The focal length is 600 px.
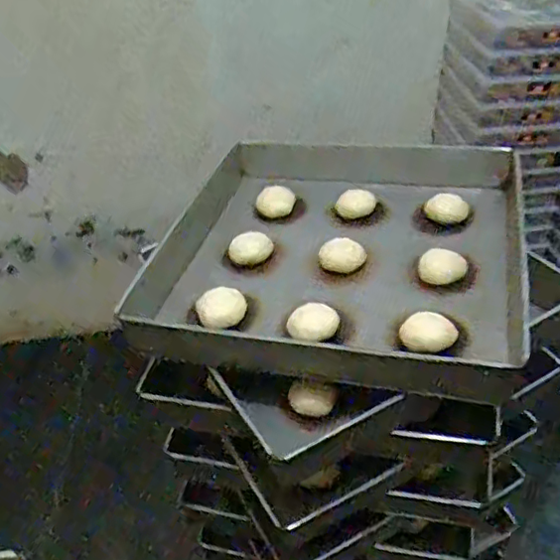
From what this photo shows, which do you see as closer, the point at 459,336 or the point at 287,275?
the point at 459,336

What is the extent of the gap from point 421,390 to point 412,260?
0.226 metres

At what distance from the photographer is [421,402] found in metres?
0.594

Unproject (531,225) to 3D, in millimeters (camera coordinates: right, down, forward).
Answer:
(292, -63, 691)

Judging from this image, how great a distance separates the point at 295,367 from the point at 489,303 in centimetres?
25.8

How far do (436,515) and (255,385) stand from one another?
0.286 meters

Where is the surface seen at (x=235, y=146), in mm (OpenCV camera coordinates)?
(-73, -219, 977)

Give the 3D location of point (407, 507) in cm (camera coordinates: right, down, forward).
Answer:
(15.6, 27.9, 72.8)

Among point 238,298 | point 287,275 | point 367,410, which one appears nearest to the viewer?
point 367,410

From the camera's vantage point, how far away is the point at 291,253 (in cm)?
78.4

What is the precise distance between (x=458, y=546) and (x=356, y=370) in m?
0.348

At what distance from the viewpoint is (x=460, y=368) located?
55.7cm

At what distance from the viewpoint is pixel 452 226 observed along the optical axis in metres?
0.790

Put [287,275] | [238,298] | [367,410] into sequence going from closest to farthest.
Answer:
1. [367,410]
2. [238,298]
3. [287,275]

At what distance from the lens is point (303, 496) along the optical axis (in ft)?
2.363

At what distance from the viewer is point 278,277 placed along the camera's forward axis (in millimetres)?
756

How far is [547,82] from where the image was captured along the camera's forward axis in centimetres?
45.2

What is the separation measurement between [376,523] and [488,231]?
1.327 feet

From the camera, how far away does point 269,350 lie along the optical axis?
1.977 ft

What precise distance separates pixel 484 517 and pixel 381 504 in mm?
120

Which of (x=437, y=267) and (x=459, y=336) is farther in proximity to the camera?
(x=437, y=267)

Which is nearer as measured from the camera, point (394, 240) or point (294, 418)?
point (294, 418)

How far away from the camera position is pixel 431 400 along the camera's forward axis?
1.937ft
